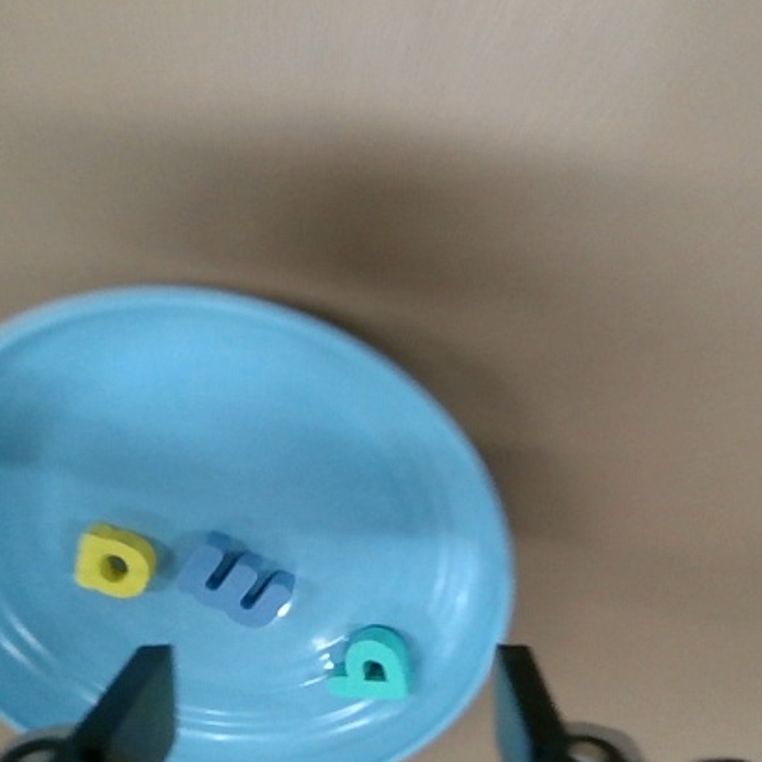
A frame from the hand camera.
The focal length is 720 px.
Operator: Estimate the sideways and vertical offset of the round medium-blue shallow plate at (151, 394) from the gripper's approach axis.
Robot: Move the gripper 6.2 cm to the left and 5.9 cm up.
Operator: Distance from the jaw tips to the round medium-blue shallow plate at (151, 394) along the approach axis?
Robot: Around 7.0 cm to go.
